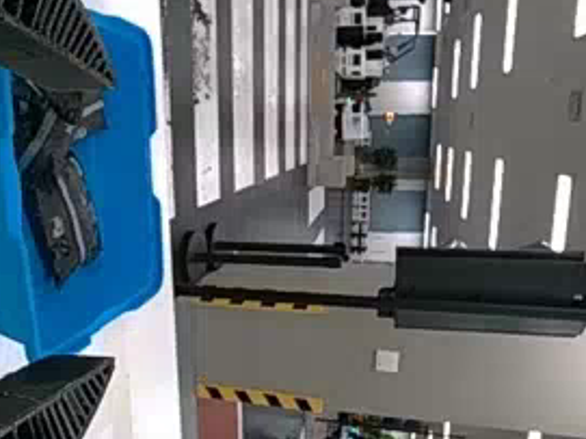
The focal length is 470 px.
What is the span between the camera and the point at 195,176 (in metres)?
2.83

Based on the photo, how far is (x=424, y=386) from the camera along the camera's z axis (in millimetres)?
2629

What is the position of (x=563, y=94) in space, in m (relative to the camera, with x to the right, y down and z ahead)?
(2.496, -1.161, 4.342)

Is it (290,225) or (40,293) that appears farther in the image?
(290,225)

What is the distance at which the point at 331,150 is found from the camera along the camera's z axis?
7985mm

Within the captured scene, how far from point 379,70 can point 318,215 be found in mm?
3833

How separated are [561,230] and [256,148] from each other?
9.226 feet

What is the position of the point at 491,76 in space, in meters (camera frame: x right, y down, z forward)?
(3.016, -2.170, 7.138)

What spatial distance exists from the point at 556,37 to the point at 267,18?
283.0cm

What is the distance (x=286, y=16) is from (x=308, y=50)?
1561 mm

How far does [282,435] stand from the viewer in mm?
5584

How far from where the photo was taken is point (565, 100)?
14.092 ft

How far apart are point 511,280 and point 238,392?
1.78m

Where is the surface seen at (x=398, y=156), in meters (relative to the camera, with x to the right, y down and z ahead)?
(2.520, -1.496, 11.223)

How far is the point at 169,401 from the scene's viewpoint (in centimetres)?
81.5

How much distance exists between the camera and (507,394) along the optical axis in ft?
8.36

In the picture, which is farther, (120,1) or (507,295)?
(507,295)

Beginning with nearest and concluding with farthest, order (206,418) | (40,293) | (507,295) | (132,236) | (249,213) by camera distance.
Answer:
(40,293) → (132,236) → (507,295) → (206,418) → (249,213)

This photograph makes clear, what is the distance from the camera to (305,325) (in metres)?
2.70

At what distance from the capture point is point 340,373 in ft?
8.89

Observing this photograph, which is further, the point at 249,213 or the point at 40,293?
the point at 249,213

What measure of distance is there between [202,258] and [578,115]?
339.3cm

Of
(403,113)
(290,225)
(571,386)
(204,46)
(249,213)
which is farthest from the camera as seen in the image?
(403,113)
